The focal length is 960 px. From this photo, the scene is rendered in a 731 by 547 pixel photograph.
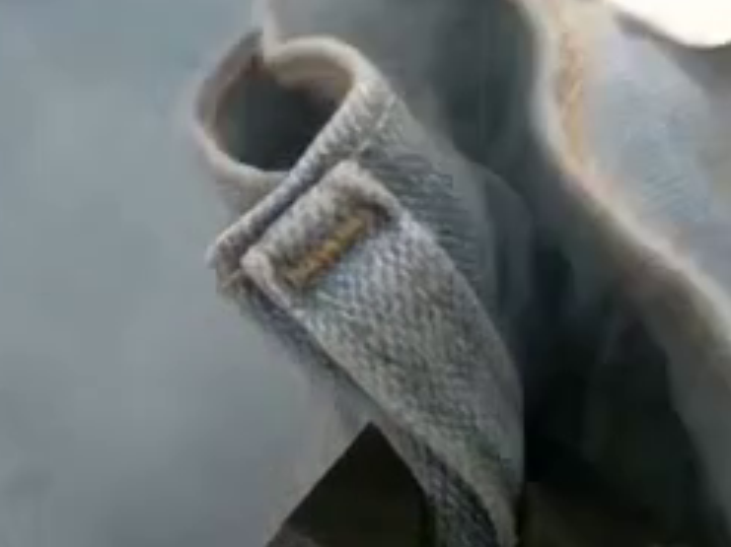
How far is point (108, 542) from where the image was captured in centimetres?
23.1

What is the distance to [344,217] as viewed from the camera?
8.4 cm

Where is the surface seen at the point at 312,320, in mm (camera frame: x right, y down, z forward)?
(-5, 4, 84)

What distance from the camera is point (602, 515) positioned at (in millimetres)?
76

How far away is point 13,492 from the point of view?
0.753ft

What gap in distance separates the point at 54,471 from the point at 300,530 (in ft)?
0.59

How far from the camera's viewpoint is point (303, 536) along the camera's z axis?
73 mm

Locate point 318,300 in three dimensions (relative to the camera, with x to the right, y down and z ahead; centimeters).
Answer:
(-0.4, 0.2, 8.4)

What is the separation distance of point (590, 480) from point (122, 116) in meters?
0.27

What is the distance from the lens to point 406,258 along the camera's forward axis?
85 mm

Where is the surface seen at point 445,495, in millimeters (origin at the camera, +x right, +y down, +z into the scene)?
(7, 19, 83)

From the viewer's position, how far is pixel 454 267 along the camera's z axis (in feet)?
0.29

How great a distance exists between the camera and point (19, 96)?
0.31m

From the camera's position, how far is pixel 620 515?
76 millimetres
